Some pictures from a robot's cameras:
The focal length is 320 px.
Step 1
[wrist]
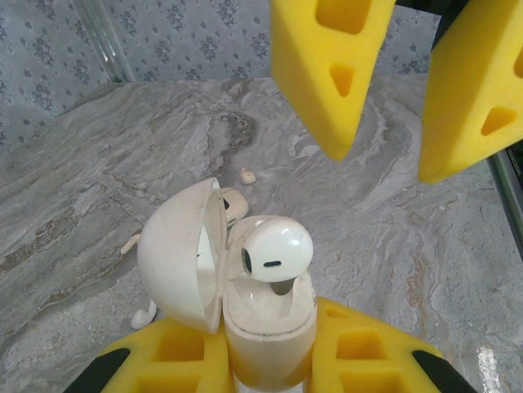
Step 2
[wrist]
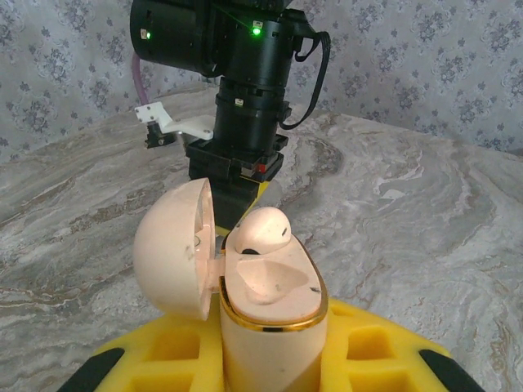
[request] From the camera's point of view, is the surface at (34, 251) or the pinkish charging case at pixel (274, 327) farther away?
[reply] The surface at (34, 251)
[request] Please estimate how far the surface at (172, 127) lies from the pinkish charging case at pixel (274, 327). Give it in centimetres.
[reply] 25.0 cm
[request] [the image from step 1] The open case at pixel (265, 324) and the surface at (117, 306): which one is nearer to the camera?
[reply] The open case at pixel (265, 324)
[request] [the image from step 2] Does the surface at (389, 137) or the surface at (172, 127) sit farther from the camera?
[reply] The surface at (389, 137)
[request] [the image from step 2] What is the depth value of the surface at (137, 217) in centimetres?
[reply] 37.3 cm
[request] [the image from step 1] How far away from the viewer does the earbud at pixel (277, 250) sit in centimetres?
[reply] 6.6 cm
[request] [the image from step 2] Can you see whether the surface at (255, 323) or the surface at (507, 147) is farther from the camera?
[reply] The surface at (507, 147)
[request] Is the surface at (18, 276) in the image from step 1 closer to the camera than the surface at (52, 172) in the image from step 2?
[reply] Yes
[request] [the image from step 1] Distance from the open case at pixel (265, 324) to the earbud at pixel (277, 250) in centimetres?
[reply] 1.5 cm
